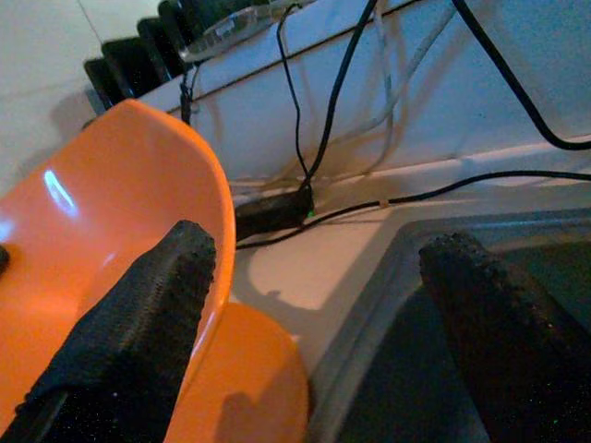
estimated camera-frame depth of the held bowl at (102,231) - 9.3 inches
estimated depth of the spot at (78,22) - 30.2 inches
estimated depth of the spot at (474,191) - 14.7 inches
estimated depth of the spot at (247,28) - 15.2 inches
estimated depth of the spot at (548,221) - 11.7 inches
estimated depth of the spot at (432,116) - 14.4 inches
